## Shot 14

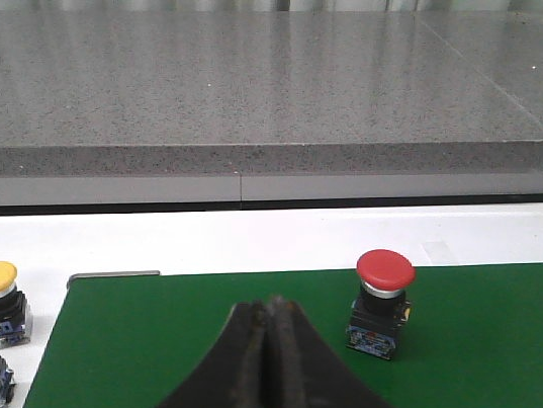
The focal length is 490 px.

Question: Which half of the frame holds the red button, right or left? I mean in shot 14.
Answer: right

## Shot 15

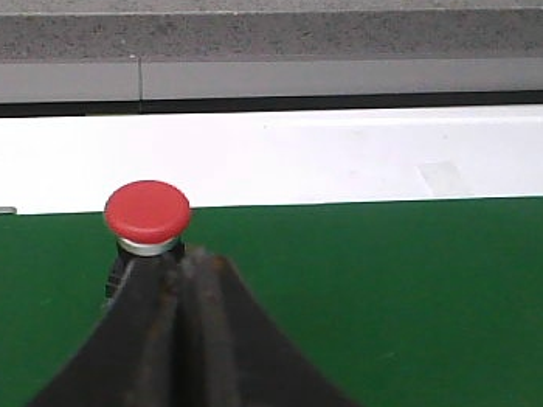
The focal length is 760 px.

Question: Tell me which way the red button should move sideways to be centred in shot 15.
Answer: right

